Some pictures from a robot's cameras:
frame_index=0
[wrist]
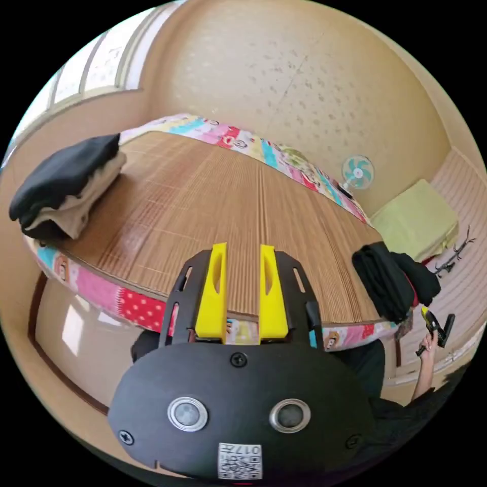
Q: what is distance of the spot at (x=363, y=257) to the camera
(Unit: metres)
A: 0.52 metres
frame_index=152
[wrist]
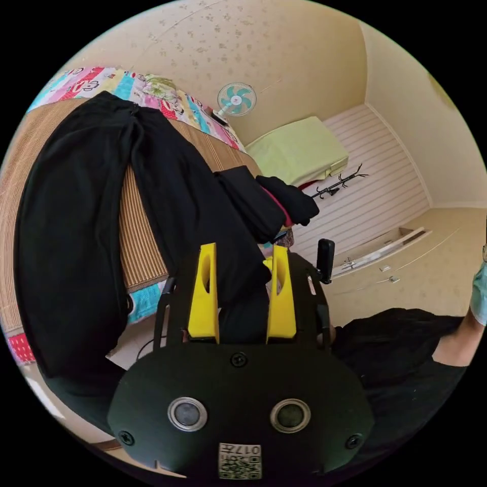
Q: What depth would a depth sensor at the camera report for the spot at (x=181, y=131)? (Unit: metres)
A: 0.58 metres
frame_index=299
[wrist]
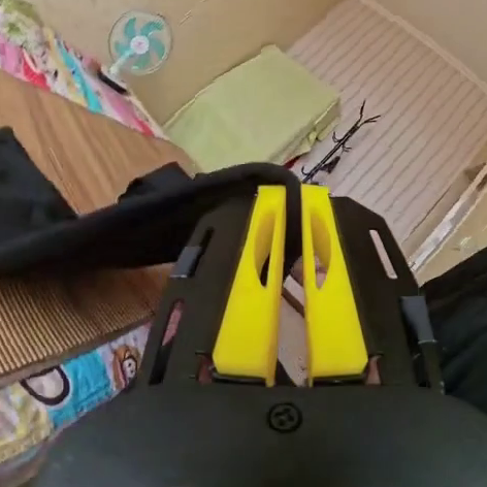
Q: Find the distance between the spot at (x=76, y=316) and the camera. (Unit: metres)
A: 0.45 metres
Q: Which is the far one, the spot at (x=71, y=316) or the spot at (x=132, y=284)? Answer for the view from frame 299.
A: The spot at (x=132, y=284)
